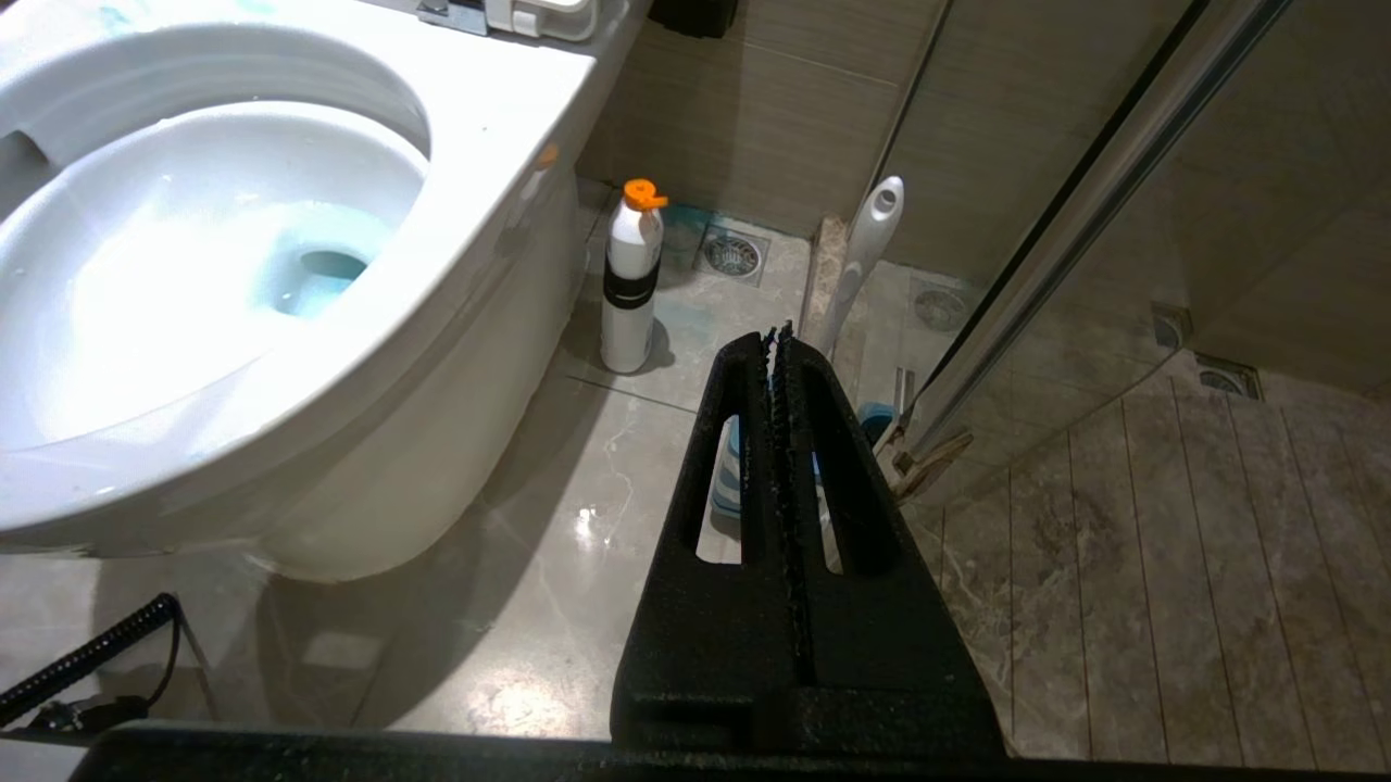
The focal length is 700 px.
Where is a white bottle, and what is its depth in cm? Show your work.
Pixel: (635, 229)
Edge pixels: (604, 273), (656, 279)
Size in the image = √((656 - 604)² + (279 - 273)²) = 52 px
True size ≈ 5.6 cm
Depth = focal length × true size / size in the image = 700 × 5.6 / 52 = 75.4 cm
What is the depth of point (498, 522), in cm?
76.0
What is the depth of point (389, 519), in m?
0.654
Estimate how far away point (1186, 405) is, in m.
1.002
